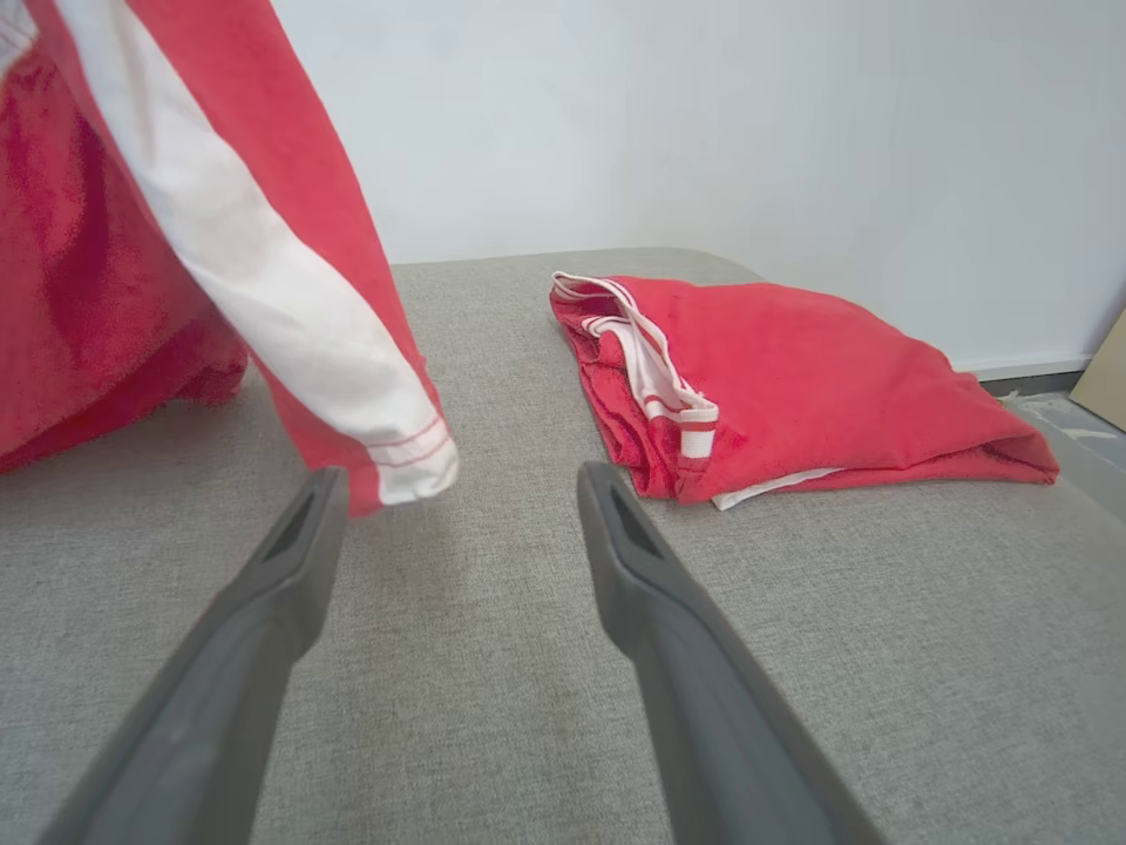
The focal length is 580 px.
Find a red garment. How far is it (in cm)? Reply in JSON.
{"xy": [760, 391], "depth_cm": 24.7}
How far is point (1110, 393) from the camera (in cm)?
86.2
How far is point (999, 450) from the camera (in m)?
0.25
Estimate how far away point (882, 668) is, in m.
0.19
